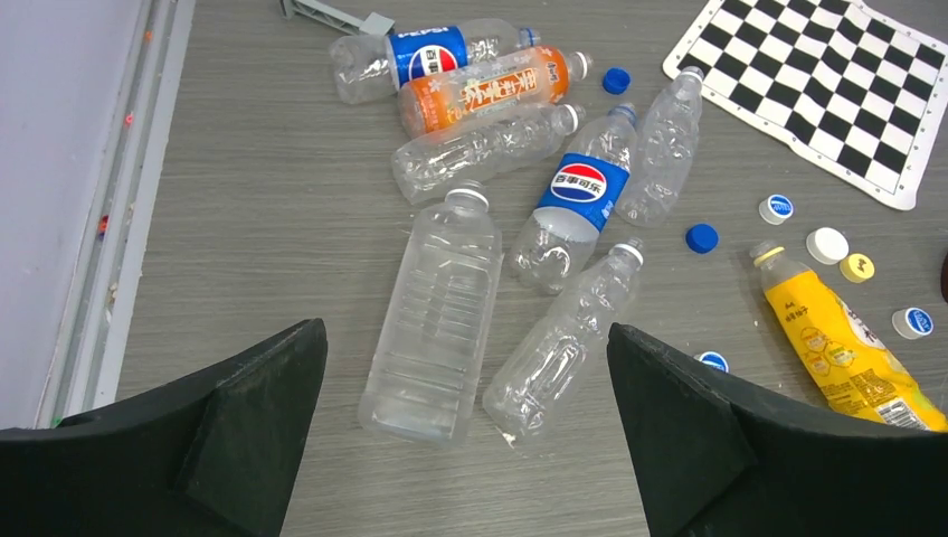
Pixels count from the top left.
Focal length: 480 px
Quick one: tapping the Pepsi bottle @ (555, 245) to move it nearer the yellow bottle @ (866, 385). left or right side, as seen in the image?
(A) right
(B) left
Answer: (B) left
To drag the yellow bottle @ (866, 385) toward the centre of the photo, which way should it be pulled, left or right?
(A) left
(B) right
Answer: (A) left
